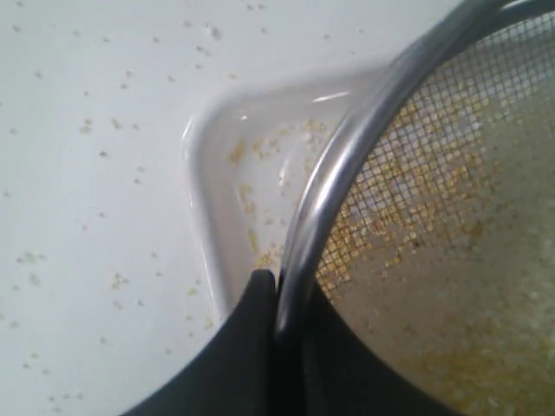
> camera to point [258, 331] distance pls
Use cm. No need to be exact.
8 centimetres.
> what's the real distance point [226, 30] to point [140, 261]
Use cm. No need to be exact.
10 centimetres.
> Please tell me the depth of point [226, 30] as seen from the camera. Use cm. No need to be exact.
17 centimetres.
